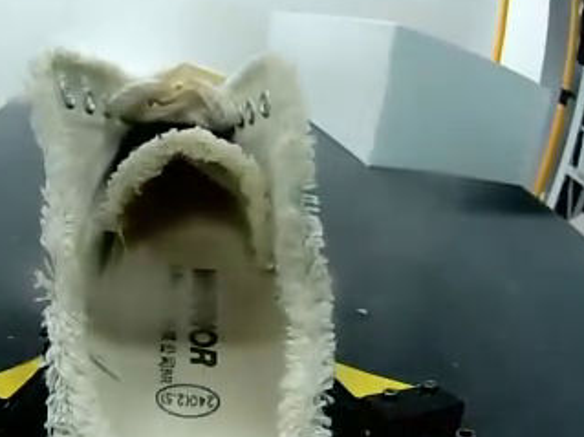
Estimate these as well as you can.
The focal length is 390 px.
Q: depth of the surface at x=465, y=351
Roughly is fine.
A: The camera sees the surface at x=465, y=351 at a depth of 7 in.
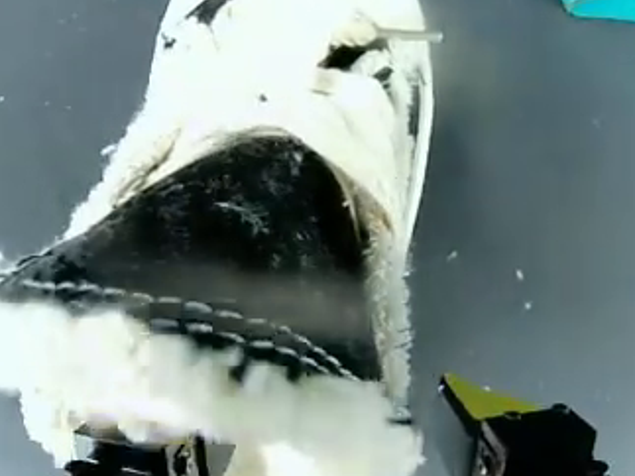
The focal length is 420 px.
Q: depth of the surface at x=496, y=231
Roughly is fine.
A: The camera sees the surface at x=496, y=231 at a depth of 7 in.
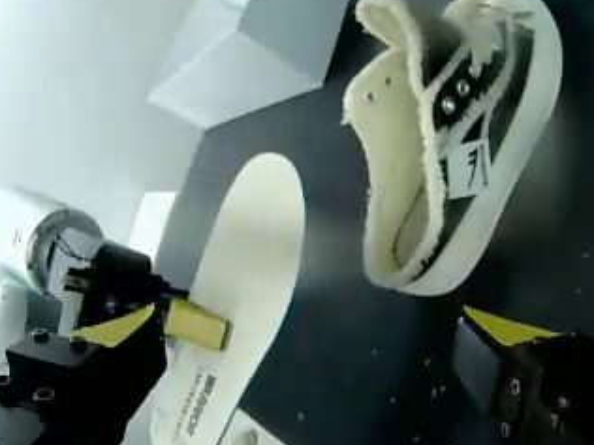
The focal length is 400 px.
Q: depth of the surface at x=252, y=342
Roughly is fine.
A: The camera sees the surface at x=252, y=342 at a depth of 9 in.
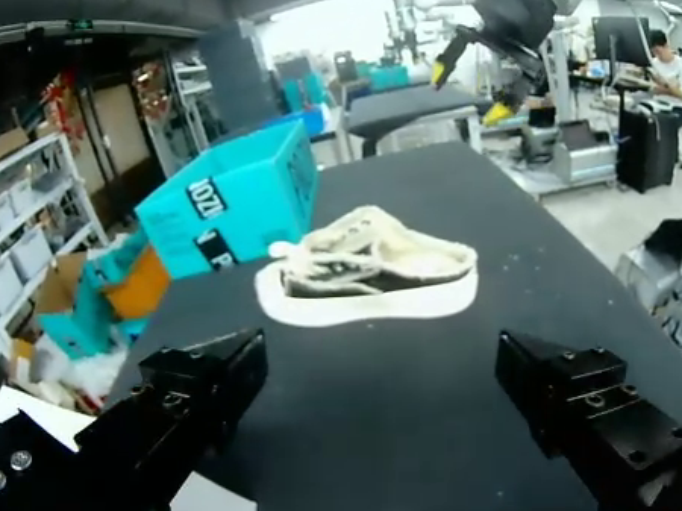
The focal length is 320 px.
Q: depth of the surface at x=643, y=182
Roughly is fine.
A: The camera sees the surface at x=643, y=182 at a depth of 53 in.
